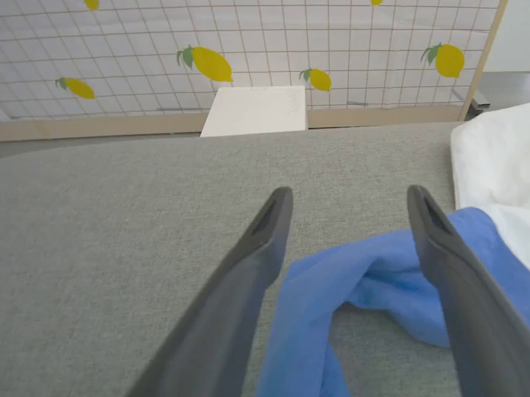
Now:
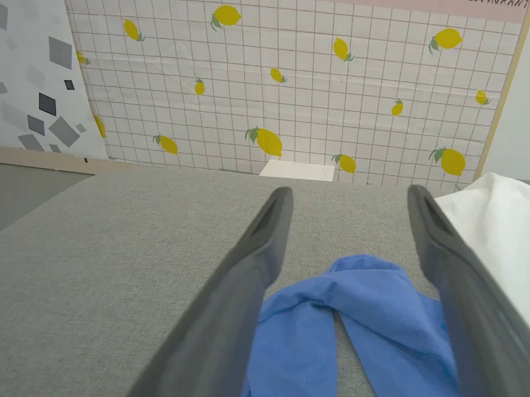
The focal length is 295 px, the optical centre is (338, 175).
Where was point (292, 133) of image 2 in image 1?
[240, 48]
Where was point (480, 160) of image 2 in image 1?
[482, 55]
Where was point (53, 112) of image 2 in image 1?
out of view
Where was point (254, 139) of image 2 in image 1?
[190, 64]
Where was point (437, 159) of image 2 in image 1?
[430, 59]
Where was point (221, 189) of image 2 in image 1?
[130, 193]
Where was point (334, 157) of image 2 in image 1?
[302, 74]
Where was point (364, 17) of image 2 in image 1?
out of view
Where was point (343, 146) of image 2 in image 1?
[311, 57]
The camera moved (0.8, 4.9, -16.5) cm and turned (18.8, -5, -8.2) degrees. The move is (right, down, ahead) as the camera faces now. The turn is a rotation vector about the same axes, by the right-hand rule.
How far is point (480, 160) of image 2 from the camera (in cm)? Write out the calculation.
Match in image 1: (482, 55)
Lens distortion: small
Without the rotation = (482, 55) rotated by (-18.8, 5, 8.2) degrees = (514, 177)
Parallax in x = 514 - 480 = 34 px
Pixels from centre = 514 - 338 = 176 px
Depth = (focal length * move right - pixels from centre * move ahead) / parallax = (295 * 0.8 - 176 * (-16.5)) / 34 = (236 - (-2904)) / 34 = 3140 / 34 = 92.4 cm
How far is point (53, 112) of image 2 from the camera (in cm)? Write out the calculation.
Match in image 1: out of view, so can't triangulate
Estimated depth ~ 91.8 cm
